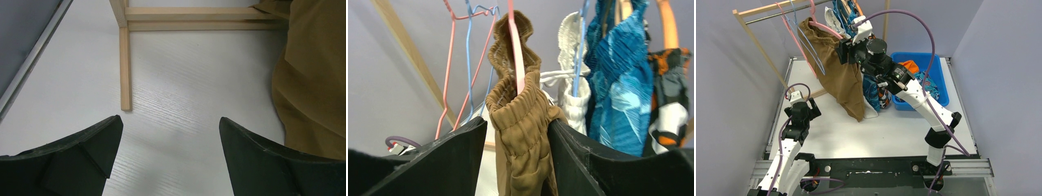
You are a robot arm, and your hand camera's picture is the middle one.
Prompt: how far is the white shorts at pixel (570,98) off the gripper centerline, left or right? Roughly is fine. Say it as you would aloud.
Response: right seven centimetres

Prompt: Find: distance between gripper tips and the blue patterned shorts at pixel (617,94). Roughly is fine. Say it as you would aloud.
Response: eleven centimetres

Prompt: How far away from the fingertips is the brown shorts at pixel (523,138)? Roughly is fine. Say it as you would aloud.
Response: five centimetres

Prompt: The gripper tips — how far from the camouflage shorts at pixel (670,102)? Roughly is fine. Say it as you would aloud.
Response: fourteen centimetres

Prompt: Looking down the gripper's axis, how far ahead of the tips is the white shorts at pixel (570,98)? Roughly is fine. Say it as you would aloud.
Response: six centimetres

